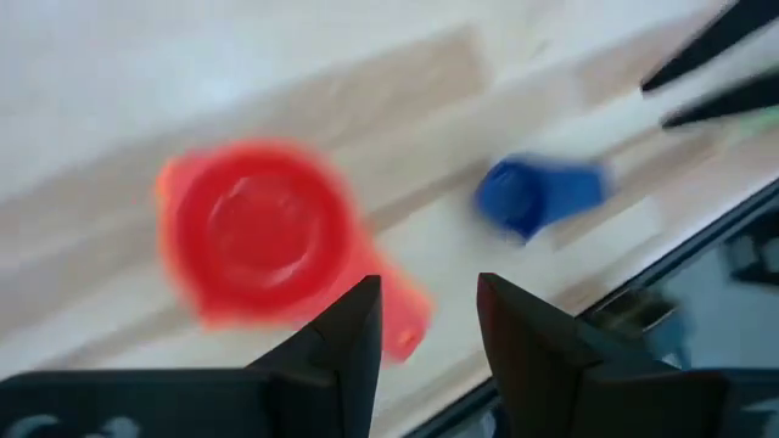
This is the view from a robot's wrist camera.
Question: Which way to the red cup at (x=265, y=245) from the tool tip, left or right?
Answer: left

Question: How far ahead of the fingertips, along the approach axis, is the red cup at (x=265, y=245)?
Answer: It's 4.0 inches.

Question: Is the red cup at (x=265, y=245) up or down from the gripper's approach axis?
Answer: Move the gripper down.

